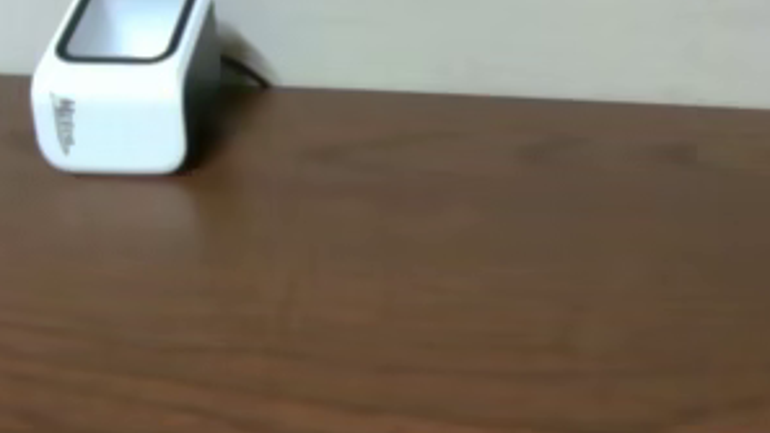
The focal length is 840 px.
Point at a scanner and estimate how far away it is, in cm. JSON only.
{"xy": [130, 81], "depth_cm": 47.1}
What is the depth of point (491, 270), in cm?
42.2
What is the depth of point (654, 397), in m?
0.347
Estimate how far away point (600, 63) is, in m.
0.594
